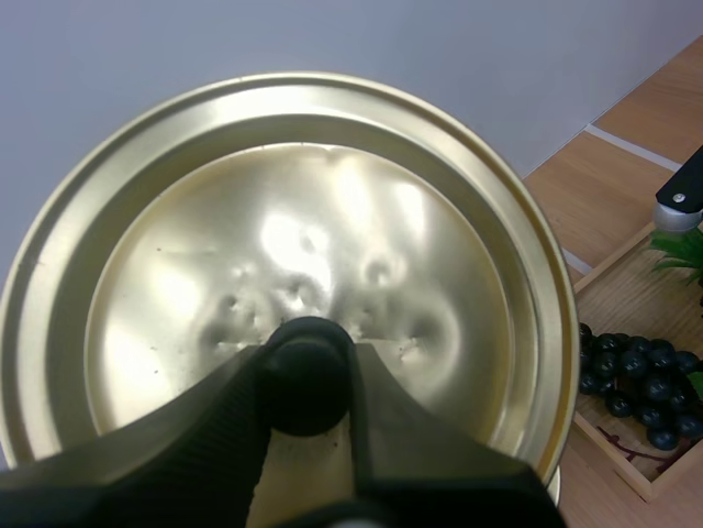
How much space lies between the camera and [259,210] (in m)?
0.16

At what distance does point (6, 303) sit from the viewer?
13.8cm

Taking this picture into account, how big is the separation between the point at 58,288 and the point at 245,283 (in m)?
0.06

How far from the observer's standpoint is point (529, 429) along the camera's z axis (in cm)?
15.1

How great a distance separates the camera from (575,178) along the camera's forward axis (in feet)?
1.68

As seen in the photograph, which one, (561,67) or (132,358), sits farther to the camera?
(561,67)

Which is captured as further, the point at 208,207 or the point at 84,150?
the point at 84,150

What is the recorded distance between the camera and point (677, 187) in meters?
0.30

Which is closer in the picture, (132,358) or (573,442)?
(132,358)

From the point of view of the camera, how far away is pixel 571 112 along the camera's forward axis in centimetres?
51.1

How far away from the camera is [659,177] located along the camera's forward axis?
18.71 inches

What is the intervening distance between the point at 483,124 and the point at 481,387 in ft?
1.13

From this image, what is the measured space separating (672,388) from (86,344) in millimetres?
377

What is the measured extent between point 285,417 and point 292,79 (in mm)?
116

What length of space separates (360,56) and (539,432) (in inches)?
10.82

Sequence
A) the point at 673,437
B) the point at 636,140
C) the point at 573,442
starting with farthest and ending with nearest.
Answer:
the point at 636,140 → the point at 573,442 → the point at 673,437

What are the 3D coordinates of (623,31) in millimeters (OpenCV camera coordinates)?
(293, -257, 470)

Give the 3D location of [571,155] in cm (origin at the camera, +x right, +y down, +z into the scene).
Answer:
(26.6, -13.4, 53.2)

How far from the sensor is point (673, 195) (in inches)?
11.72

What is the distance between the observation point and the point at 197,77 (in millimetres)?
260

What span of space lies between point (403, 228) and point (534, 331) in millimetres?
61

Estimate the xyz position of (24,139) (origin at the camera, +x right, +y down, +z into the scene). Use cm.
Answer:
(-18.3, -6.8, 23.1)

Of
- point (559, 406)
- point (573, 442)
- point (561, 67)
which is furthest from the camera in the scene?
point (561, 67)
